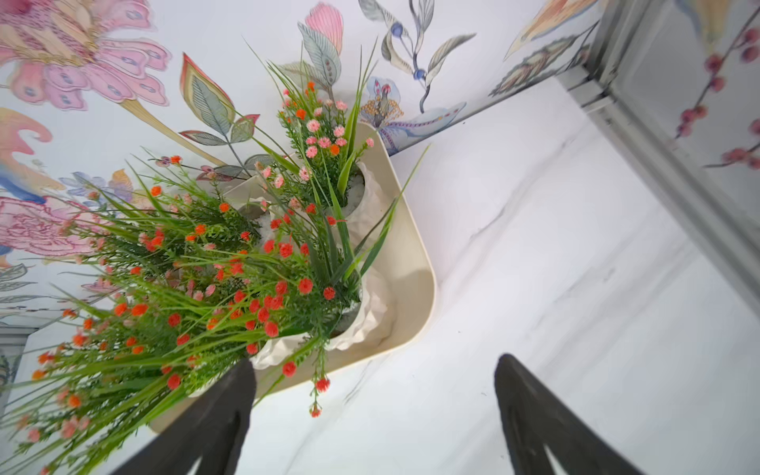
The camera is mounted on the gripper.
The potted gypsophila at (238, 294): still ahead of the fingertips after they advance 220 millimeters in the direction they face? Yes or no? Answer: no
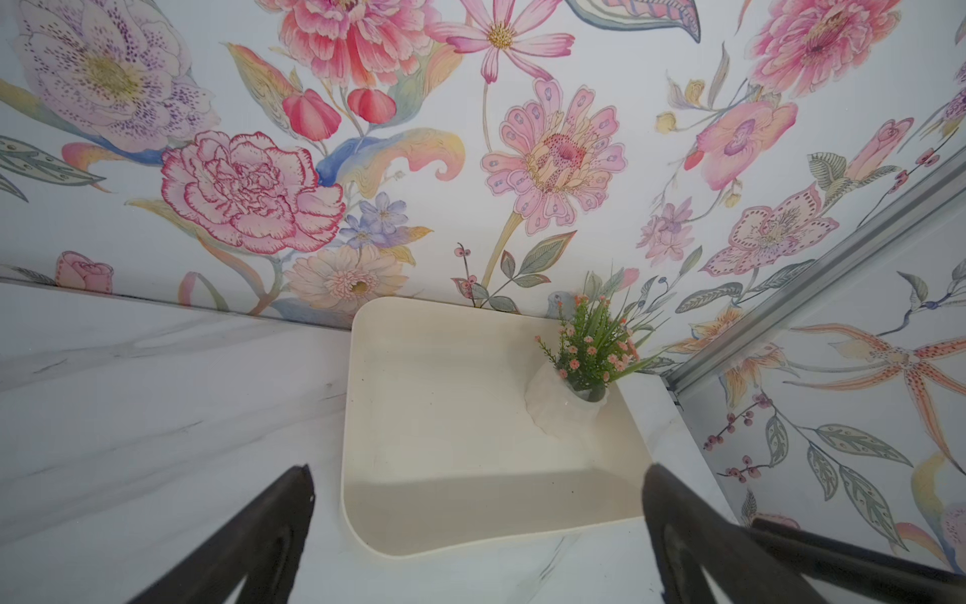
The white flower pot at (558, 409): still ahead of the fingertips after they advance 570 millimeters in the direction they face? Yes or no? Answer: no
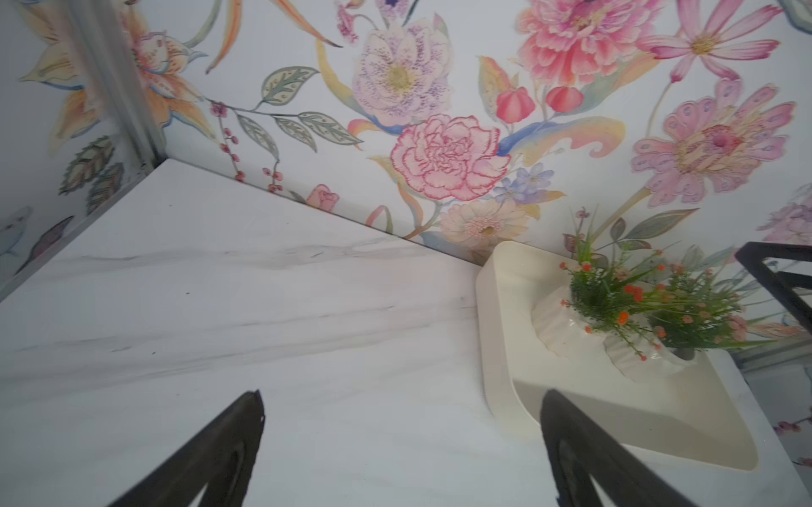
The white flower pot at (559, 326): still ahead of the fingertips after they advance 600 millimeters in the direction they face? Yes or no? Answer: no
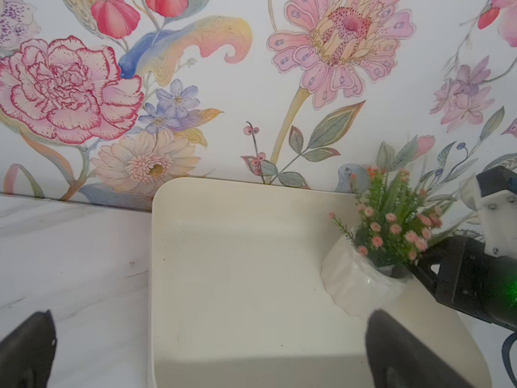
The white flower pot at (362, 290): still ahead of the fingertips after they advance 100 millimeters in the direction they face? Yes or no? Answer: yes
